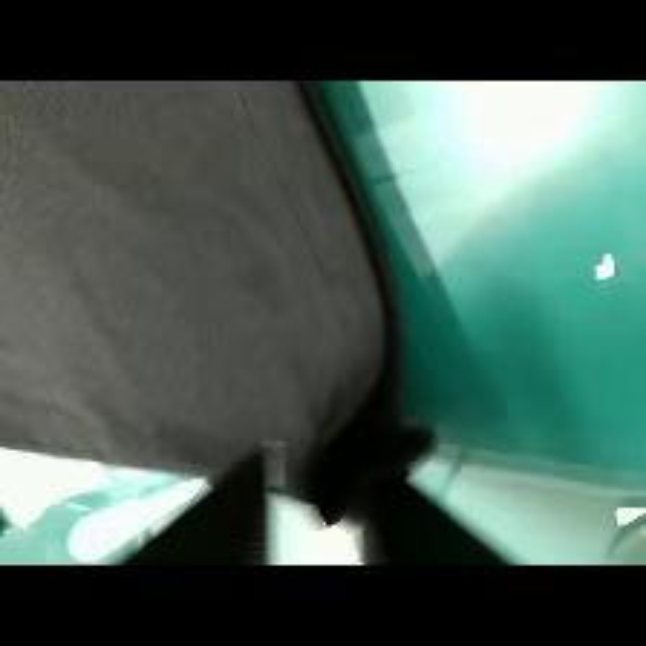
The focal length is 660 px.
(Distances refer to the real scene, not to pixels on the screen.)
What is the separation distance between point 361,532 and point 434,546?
0.126 ft

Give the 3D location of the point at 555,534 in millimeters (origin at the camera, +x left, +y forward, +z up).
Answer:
(-60, 144, -38)

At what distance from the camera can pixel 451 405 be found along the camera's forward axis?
0.14 metres

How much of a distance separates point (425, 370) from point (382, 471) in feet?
0.08

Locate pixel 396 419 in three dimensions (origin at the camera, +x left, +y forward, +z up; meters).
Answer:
(-0.026, 0.150, -0.014)

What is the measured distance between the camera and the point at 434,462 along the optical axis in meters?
0.15

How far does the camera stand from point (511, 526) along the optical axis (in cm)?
14.9

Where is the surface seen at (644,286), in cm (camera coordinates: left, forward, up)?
(-5.8, 10.5, 1.1)

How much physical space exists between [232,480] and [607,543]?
7.9cm

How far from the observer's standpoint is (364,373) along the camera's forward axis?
0.15 m

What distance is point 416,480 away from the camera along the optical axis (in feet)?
0.51

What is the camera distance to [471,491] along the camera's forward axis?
150 millimetres

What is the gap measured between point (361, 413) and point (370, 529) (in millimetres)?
29

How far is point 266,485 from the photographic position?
0.14 m

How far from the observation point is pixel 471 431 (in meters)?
0.14

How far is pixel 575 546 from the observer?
143 millimetres

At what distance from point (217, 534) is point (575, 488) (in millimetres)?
73
